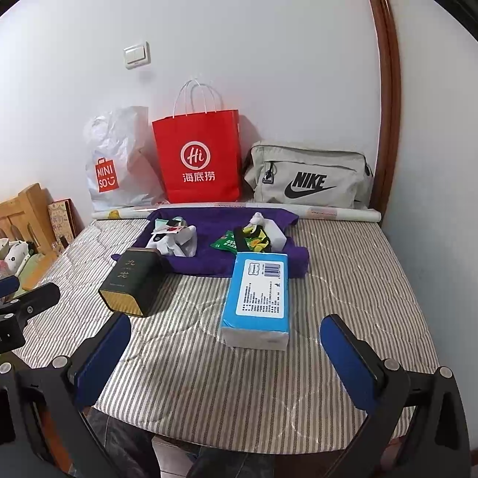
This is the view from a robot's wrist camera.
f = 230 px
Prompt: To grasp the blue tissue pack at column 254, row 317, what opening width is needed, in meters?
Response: Roughly 0.088 m.

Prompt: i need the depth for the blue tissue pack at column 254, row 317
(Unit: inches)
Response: Maybe 11.3 in.

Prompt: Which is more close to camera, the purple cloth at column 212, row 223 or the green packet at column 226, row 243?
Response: Looks like the green packet.

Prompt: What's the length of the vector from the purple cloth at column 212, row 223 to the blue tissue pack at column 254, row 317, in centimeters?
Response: Roughly 34.4 cm in a straight line.

